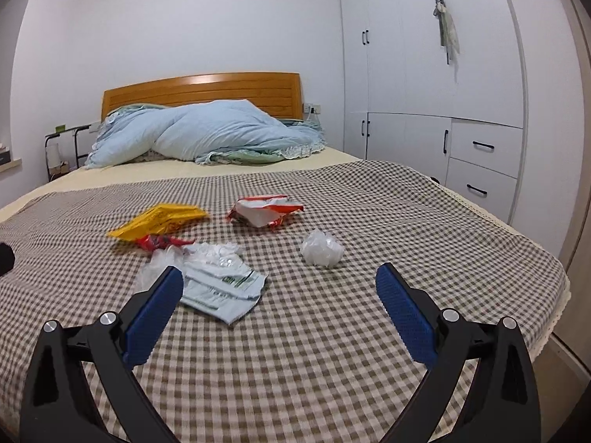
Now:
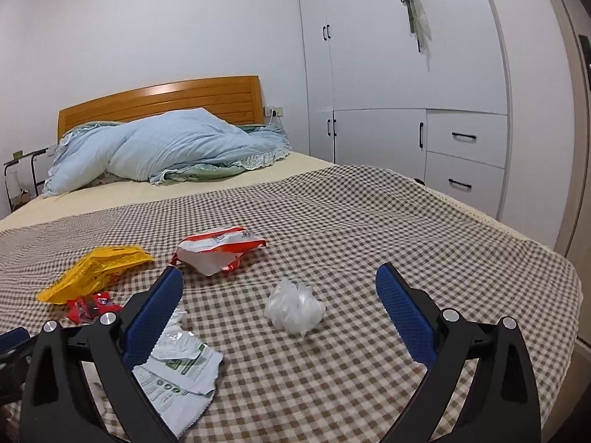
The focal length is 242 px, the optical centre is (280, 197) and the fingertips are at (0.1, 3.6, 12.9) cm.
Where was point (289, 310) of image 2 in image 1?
[318, 247]
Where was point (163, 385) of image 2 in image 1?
[218, 294]
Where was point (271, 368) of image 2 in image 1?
[302, 286]
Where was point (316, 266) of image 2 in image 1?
[340, 229]
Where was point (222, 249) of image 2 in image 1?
[270, 208]
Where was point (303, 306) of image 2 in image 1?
[328, 246]
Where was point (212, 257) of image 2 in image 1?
[261, 214]
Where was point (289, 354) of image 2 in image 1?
[315, 279]
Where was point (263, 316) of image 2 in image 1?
[298, 255]
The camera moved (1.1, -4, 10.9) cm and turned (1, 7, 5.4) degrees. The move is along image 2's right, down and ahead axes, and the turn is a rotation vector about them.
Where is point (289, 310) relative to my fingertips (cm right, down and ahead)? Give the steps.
In image 1: (318, 247)
Lens distortion: too large to triangulate
Depth ≈ 22.4 cm
Right of the camera ≈ 1.0 cm
Down from the camera ≈ 11.3 cm
Offset = (right, down, depth) − fingertips = (1.0, 11.3, 22.4) − (0.1, 3.6, 12.9) = (0.9, 7.7, 9.5) cm
Would the fingertips close on that exact spot? no
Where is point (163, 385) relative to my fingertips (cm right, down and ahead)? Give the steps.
In image 1: (218, 294)
Lens distortion: too large to triangulate
Depth ≈ 14.7 cm
Right of the camera ≈ -10.5 cm
Down from the camera ≈ 16.8 cm
Offset = (right, down, depth) − fingertips = (-10.5, 16.8, 14.7) − (0.1, 3.6, 12.9) = (-10.6, 13.2, 1.8) cm
Would the fingertips close on that exact spot? no
